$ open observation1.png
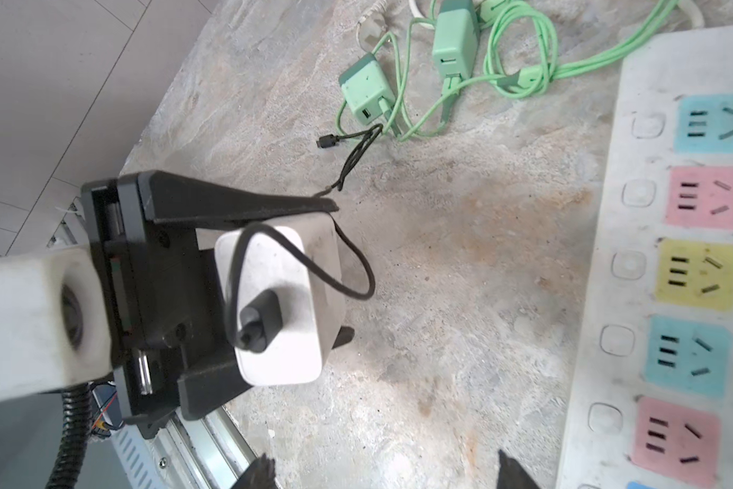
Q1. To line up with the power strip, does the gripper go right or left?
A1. Right.

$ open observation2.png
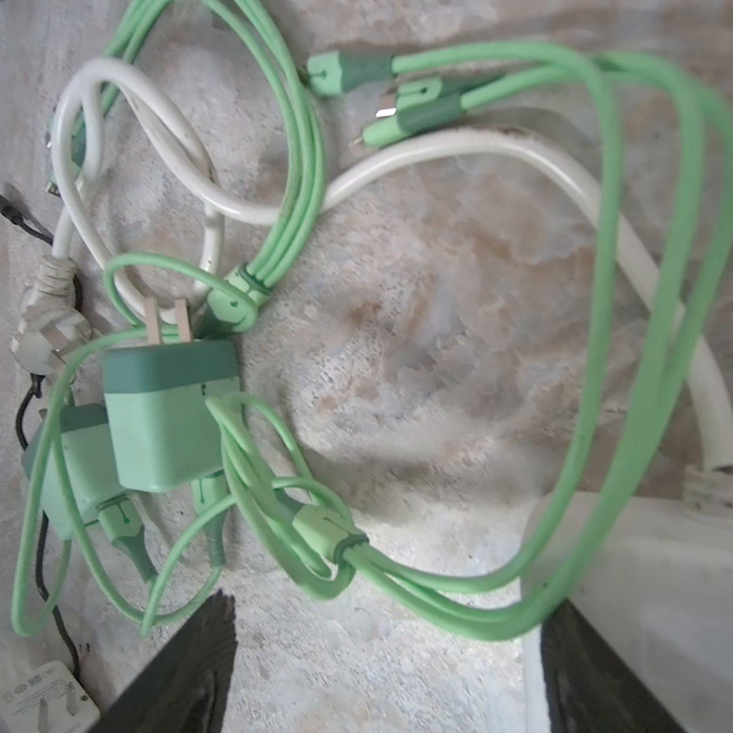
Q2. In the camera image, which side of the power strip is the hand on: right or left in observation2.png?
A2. Right.

